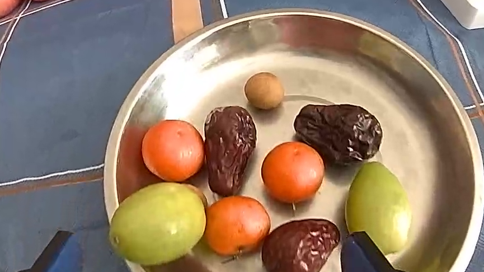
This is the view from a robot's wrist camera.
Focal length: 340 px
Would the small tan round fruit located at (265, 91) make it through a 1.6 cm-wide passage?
No.

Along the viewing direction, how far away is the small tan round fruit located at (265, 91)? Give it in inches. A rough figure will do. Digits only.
9

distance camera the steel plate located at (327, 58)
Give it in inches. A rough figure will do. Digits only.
10

